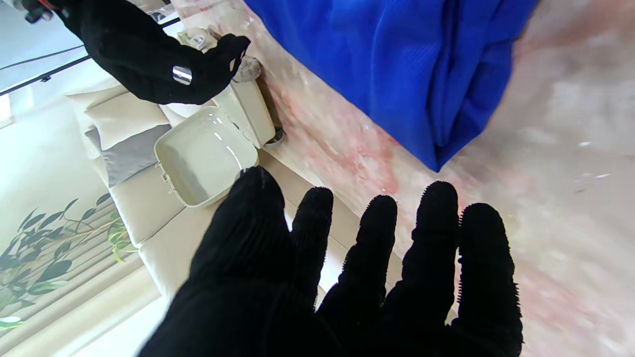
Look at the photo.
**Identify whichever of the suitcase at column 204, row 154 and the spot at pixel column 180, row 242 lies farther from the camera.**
The suitcase at column 204, row 154 sits farther back.

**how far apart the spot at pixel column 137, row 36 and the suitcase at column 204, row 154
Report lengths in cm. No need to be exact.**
I'd say 48 cm.

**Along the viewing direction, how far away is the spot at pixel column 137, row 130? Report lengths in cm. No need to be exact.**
Close to 79 cm.

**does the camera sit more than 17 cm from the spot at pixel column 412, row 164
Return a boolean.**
True

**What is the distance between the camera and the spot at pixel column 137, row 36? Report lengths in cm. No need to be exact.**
Its depth is about 23 cm.

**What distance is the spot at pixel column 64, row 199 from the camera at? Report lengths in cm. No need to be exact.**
Roughly 67 cm from the viewpoint.

